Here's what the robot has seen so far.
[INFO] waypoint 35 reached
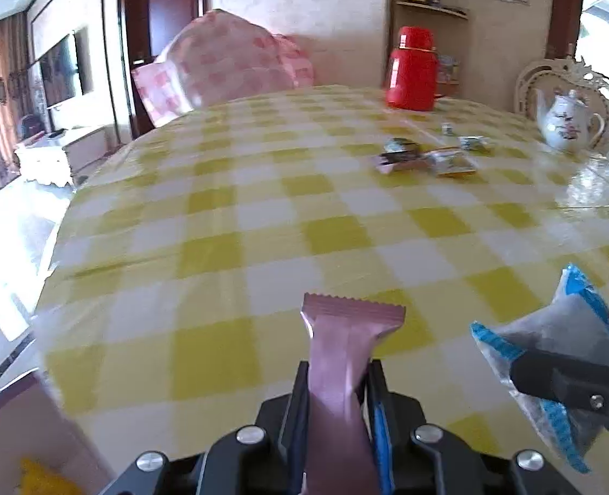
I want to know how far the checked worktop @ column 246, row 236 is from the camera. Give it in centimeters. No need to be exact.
Approx. 31 cm
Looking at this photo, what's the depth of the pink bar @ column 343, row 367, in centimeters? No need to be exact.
Approx. 10 cm
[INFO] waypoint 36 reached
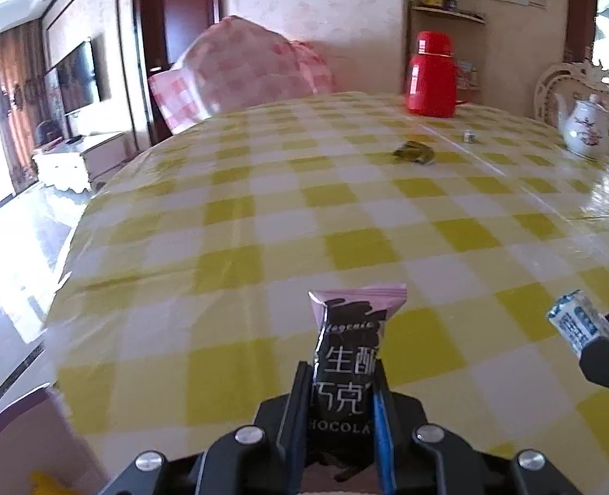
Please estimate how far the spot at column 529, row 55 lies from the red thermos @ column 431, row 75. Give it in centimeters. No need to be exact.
Approx. 97 cm
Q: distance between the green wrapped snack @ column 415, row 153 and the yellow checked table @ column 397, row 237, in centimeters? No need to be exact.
Approx. 23 cm
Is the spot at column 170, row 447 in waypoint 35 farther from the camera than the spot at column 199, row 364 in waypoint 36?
No
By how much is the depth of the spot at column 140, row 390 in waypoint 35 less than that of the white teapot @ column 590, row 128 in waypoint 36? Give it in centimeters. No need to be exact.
35 cm
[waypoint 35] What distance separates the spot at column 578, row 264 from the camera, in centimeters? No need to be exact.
Approx. 26 cm
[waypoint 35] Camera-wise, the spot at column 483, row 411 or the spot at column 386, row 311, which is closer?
The spot at column 386, row 311
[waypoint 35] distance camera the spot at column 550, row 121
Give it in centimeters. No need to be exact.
Approx. 62 cm
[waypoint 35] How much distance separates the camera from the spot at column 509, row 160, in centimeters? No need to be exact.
Approx. 52 cm
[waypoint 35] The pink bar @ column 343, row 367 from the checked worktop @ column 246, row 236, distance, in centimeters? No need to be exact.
Approx. 22 cm
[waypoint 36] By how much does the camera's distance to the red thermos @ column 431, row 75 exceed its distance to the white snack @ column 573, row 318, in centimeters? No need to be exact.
Approx. 62 cm
